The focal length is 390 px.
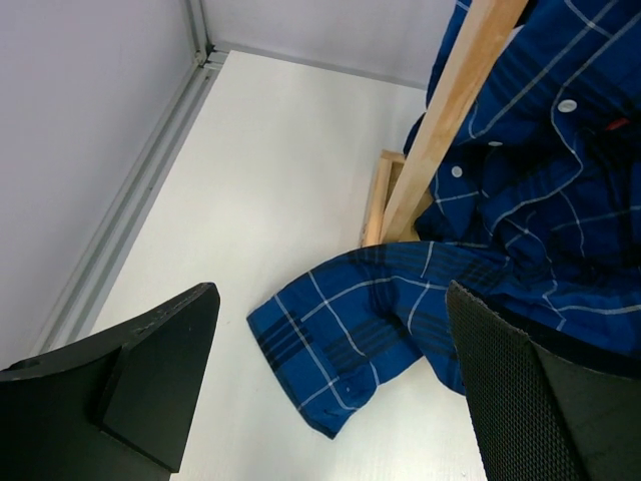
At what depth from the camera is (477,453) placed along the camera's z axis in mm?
383

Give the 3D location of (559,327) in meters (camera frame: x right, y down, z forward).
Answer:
(0.169, 0.062, 0.281)

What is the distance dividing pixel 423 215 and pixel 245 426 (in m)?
0.298

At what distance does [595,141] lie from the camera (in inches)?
13.03

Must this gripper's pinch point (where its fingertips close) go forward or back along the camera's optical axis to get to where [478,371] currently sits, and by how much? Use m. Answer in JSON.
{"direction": "back", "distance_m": 0.034}

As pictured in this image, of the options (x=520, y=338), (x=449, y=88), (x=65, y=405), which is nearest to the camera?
(x=65, y=405)

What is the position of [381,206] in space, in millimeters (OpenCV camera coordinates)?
(64, -39, 450)

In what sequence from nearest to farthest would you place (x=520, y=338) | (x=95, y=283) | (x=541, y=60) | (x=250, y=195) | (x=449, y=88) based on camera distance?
(x=520, y=338) < (x=449, y=88) < (x=541, y=60) < (x=95, y=283) < (x=250, y=195)

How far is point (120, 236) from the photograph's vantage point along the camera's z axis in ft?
1.533

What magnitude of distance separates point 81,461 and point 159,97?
23.45 inches

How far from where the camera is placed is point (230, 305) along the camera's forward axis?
43.4cm

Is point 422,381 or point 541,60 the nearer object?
point 541,60

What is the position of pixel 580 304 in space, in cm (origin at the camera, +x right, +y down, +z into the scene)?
(17.4, 4.3, 26.5)

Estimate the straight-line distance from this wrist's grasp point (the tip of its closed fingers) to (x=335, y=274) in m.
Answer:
0.252

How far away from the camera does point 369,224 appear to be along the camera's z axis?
1.448 feet

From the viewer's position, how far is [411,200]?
13.57 inches

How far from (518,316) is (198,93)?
0.613m

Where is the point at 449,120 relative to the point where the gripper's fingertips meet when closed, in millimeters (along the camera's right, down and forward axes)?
(82, -100, 112)

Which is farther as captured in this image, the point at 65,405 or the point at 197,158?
the point at 197,158

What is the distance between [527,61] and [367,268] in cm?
22.5

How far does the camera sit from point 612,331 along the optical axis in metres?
0.254

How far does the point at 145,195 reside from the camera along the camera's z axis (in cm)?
50.0

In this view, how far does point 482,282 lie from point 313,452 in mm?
224

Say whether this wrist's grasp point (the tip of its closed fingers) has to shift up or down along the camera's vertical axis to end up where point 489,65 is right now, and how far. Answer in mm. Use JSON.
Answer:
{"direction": "up", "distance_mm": 119}

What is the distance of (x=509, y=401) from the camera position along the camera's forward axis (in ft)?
0.313

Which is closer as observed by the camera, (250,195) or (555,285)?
(555,285)

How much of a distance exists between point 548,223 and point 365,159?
0.813 feet
